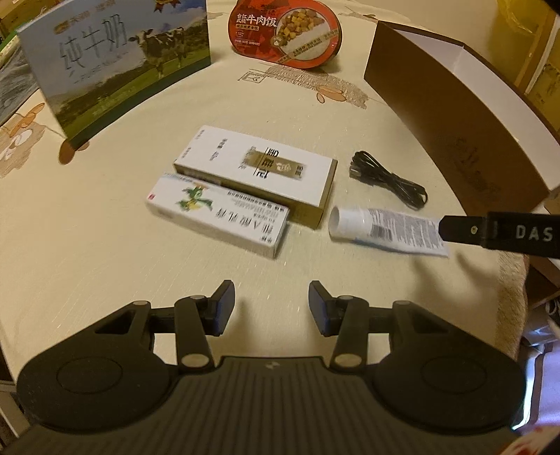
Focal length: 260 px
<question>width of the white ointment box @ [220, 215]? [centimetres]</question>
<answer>Close to 4.4 centimetres.</answer>
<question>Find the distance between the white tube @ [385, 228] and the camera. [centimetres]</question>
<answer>That's 22.4 centimetres.</answer>
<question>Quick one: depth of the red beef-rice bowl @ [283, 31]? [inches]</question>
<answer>Depth: 14.1 inches.</answer>
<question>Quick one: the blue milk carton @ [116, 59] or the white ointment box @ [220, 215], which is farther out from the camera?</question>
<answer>I'd go with the blue milk carton.</answer>
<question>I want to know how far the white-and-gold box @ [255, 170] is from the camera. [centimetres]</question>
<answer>22.6 centimetres.</answer>
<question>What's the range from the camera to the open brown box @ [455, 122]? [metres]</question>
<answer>Close to 0.240 metres.</answer>
